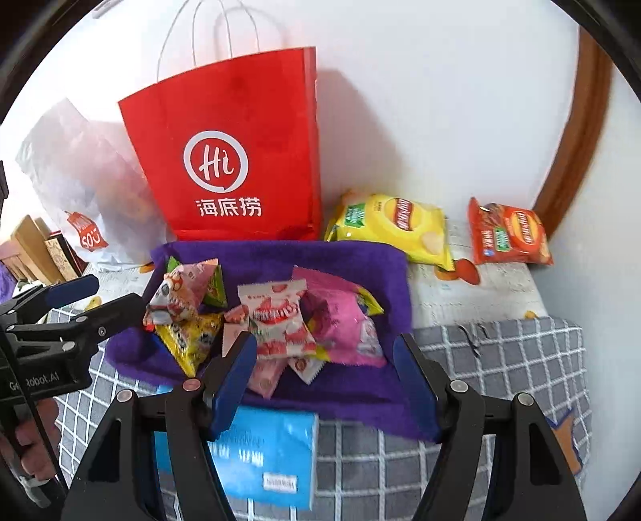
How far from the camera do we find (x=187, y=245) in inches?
12.98

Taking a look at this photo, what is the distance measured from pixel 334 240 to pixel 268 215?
3.84 inches

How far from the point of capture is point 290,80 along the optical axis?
0.555 ft

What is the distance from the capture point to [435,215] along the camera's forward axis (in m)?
0.357

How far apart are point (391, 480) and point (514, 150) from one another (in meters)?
0.514

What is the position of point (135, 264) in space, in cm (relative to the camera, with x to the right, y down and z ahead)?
(-33.3, -1.4, 34.2)

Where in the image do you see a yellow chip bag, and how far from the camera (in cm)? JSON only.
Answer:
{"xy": [393, 225], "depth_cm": 33.9}

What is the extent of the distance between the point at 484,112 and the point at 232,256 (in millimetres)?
443

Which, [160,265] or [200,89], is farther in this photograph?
[160,265]

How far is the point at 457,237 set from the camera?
38.7cm

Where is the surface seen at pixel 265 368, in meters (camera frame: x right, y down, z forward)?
(-0.059, 0.095, 0.227)

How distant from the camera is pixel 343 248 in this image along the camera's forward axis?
1.062ft

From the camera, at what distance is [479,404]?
6.0 cm

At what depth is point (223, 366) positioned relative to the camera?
3.21 inches

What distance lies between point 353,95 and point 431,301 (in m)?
0.300

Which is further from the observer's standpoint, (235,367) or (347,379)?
(347,379)

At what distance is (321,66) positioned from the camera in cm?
24.2

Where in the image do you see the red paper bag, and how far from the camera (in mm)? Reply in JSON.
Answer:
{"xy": [228, 160], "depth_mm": 242}

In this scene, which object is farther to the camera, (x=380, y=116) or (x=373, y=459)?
(x=380, y=116)

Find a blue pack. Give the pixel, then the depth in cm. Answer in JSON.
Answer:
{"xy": [273, 453], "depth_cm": 15.0}

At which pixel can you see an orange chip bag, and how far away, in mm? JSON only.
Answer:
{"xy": [509, 233], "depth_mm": 337}

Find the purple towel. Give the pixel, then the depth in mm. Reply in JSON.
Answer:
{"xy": [361, 257], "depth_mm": 319}

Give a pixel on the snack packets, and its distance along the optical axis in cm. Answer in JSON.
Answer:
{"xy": [277, 317], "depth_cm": 21.9}
